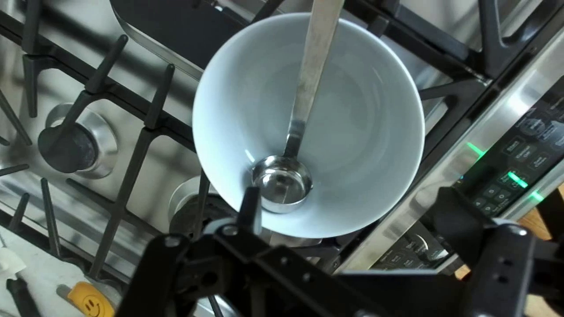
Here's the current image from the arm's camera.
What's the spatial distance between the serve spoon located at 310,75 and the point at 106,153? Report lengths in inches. 13.5 inches
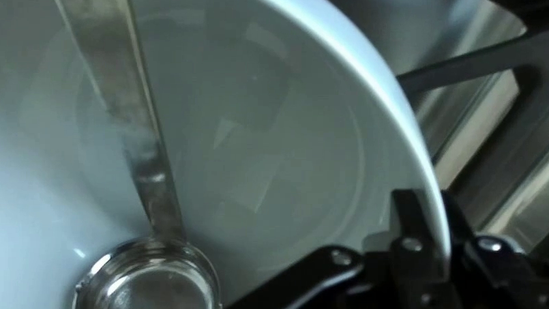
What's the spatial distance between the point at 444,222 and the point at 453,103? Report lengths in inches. 3.8 inches
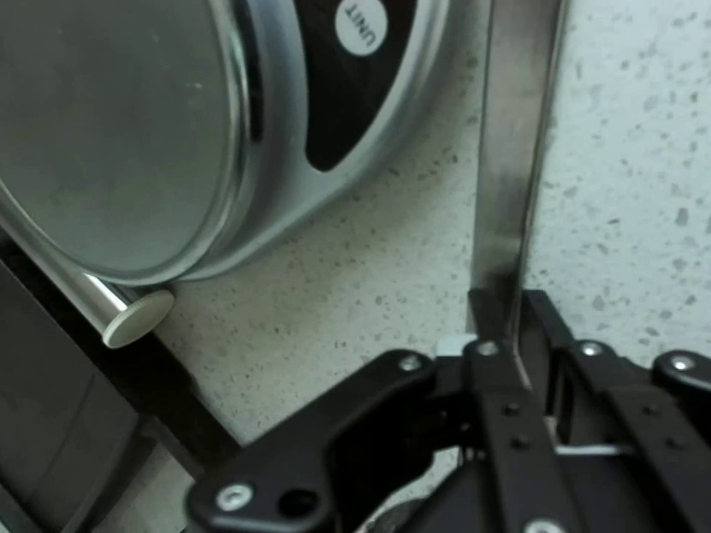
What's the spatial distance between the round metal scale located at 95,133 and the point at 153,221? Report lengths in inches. 1.3 inches
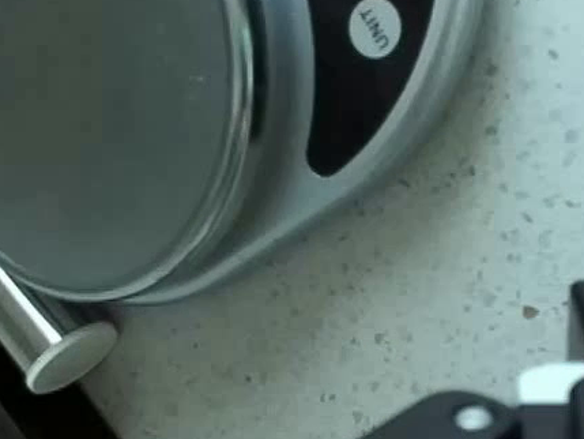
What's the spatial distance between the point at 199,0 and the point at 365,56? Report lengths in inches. 1.8 inches
